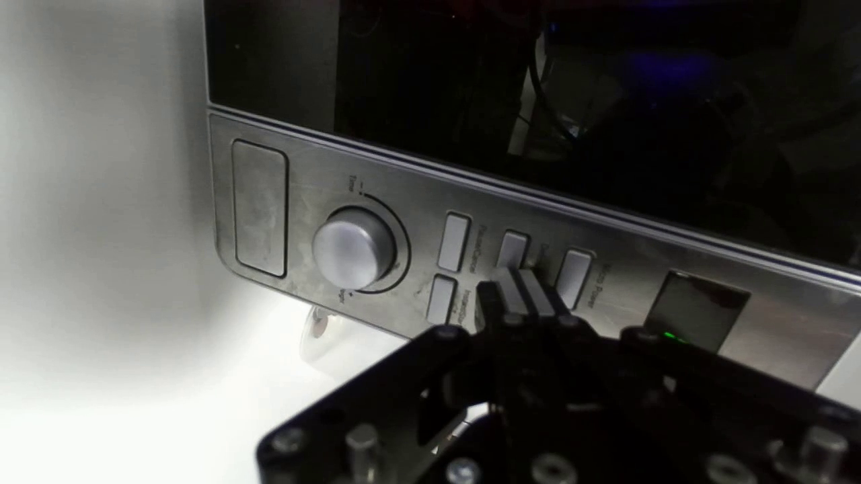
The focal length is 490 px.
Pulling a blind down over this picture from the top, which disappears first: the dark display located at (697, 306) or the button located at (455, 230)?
the button
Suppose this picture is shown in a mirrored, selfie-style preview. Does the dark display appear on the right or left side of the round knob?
left
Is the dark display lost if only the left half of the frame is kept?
yes
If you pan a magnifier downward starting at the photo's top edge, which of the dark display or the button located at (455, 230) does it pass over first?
the button
